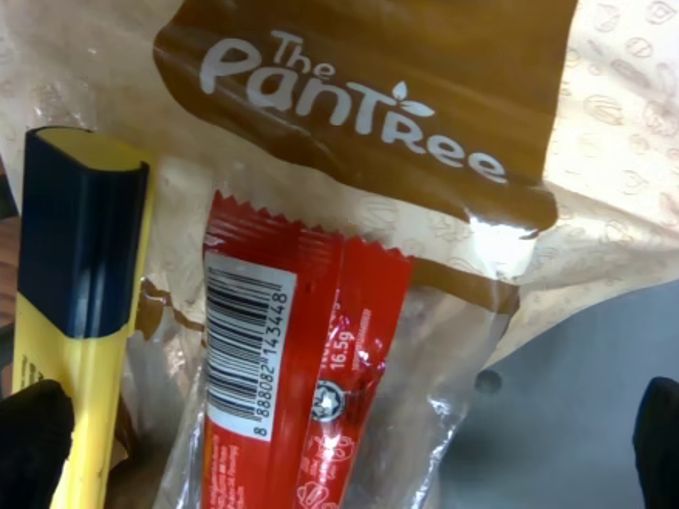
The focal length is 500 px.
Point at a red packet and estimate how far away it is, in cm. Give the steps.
Pixel: (307, 286)
Opposite edges: (209, 350), (371, 397)
Size in the image = sqrt((371 - 209)**2 + (397 - 350)**2) = 169 px
Physical size ~ 2.9 cm
Depth = focal length * physical size / size in the image = 500 * 2.9 / 169 = 8.6 cm
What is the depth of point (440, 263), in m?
0.08
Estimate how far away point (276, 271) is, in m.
0.08
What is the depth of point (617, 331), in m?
0.12
